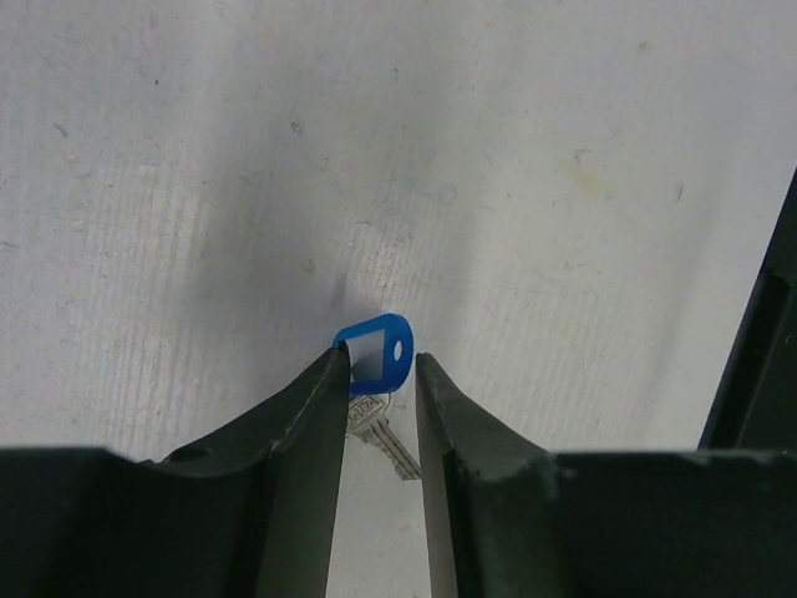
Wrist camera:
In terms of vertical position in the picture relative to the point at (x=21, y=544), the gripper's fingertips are further up.
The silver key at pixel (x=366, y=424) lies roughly 3.9 cm from the fingertips.
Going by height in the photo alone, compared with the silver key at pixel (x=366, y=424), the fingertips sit higher.
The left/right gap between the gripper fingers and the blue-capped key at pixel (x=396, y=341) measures 0.5 cm right.
